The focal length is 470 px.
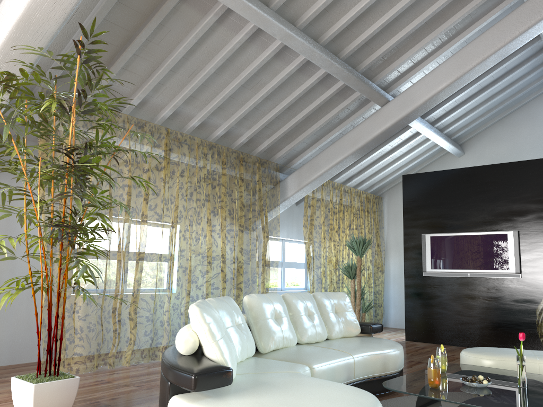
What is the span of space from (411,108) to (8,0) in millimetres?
4509

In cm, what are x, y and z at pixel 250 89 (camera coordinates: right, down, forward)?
(-25, -132, 545)

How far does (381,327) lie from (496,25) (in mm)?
3702

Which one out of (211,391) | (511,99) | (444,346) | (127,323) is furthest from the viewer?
(127,323)

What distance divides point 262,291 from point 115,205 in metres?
6.12

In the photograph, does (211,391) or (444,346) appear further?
(444,346)

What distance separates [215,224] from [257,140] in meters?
4.56

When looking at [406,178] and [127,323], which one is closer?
[406,178]

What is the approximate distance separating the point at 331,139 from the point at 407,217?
71.3 inches

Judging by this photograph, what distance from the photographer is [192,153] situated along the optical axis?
34.0 ft

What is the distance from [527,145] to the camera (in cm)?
805

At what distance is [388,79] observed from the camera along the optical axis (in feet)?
20.4

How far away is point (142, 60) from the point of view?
14.9ft

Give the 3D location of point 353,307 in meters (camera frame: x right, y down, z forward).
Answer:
(1.13, 1.43, 6.47)

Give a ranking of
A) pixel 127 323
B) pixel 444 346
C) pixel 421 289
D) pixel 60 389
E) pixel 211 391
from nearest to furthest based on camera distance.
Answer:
pixel 211 391, pixel 60 389, pixel 444 346, pixel 421 289, pixel 127 323

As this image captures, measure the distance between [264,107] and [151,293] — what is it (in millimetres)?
5165

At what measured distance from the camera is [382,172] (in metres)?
8.65

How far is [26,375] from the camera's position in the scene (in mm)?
2988

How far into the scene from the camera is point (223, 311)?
3051mm

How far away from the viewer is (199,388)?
2060 millimetres

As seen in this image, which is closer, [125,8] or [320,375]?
[320,375]

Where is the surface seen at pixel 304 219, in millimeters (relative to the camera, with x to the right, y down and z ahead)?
(1123, 548, 15928)

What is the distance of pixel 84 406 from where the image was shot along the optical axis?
329 centimetres
